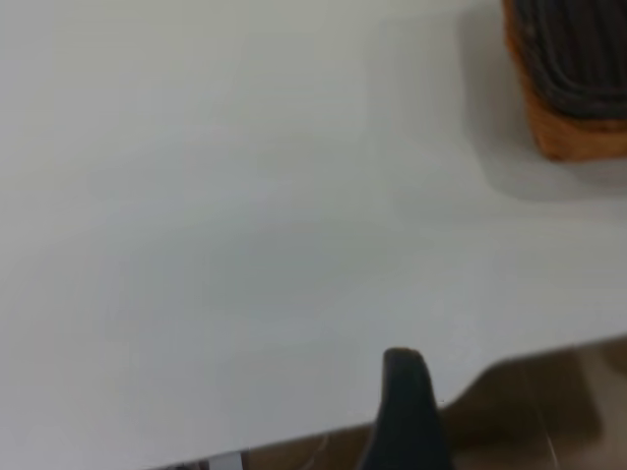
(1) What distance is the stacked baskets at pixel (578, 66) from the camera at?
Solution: Roughly 17.1 in from the viewpoint.
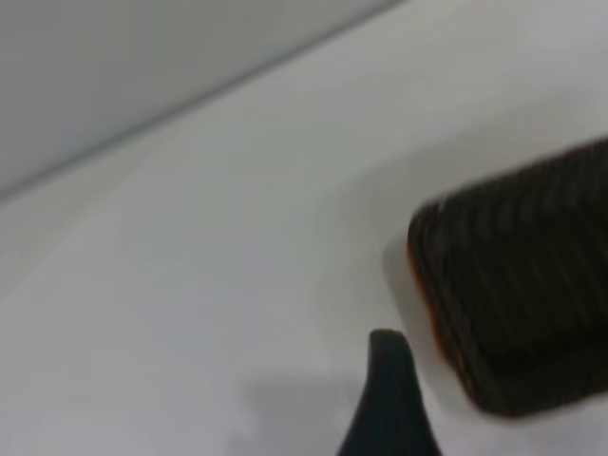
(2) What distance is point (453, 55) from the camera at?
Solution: Roughly 27.2 in from the viewpoint.
